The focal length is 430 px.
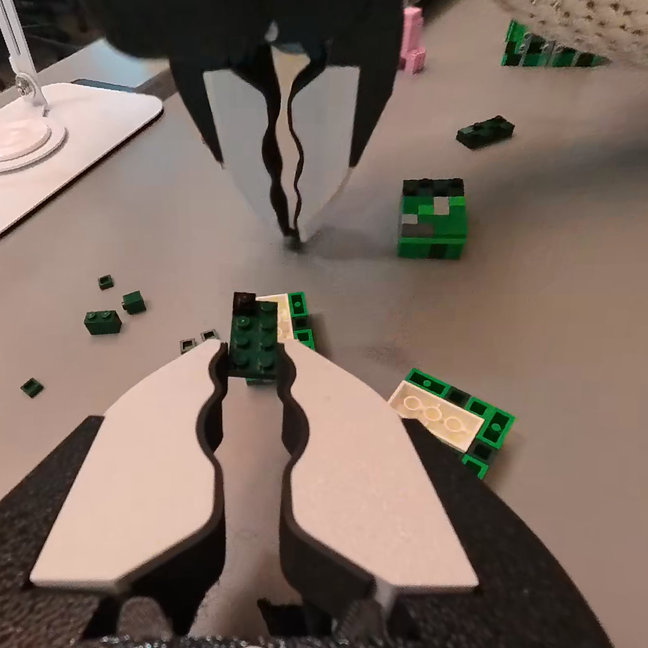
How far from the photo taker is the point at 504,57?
408 mm

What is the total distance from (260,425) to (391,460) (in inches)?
4.18

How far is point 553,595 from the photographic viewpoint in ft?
0.210

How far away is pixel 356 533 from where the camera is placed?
6.8cm

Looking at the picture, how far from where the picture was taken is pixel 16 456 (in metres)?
0.164

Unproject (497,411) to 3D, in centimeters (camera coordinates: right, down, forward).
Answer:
(6.1, 3.5, 17.1)

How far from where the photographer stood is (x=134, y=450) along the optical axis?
0.078 metres

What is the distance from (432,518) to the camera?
7.3cm

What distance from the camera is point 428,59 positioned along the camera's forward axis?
0.430m

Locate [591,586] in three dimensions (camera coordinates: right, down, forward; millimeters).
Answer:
(83, 86, 146)

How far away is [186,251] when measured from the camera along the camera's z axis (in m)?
0.259

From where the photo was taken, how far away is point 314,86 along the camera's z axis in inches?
7.39

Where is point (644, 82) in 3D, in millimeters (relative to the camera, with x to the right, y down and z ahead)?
(219, -165, 381)

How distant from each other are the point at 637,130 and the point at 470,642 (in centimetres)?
36.7
